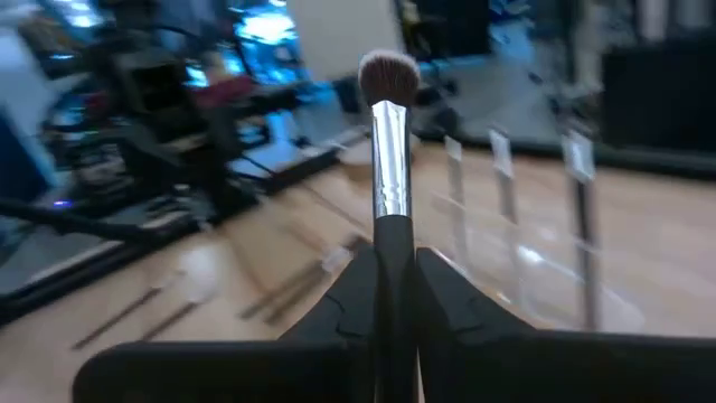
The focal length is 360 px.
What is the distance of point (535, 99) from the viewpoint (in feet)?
11.14

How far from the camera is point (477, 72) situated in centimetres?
471.5

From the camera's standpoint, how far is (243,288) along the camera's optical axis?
1.382 feet

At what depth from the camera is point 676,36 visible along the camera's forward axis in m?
1.70

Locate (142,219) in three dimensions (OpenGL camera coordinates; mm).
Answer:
(-427, -34, -725)

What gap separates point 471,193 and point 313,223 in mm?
219

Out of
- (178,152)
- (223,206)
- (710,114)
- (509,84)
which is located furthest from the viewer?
(509,84)

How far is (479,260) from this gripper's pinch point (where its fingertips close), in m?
0.26

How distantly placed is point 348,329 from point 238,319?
1.130 feet

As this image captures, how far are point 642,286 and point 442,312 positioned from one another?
11.10 inches

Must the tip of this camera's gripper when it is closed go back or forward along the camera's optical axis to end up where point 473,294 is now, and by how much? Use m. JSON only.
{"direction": "back", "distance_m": 0.034}

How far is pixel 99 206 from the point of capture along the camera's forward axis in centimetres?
81.8

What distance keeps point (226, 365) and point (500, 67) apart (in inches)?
202.72

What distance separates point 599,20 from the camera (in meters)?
2.73

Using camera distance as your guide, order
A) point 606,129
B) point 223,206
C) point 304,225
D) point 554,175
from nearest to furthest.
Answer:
point 554,175 → point 304,225 → point 223,206 → point 606,129

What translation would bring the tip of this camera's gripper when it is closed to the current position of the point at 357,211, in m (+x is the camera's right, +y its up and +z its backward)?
(-0.007, 0.007, -0.404)

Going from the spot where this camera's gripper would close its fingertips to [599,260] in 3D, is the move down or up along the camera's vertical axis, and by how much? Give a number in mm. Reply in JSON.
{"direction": "down", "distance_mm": 29}

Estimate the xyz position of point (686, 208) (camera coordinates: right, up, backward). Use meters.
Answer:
(0.300, -0.005, -0.326)

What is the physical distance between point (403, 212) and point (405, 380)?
44 mm

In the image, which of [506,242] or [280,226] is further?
[280,226]

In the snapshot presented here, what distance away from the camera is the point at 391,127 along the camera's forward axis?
11.5 centimetres

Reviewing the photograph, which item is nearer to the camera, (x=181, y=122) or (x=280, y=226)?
(x=181, y=122)

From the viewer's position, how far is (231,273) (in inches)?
18.08

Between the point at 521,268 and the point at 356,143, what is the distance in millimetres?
488

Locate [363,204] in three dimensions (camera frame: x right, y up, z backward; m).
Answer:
(0.011, -0.002, -0.530)

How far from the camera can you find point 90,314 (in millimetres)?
471
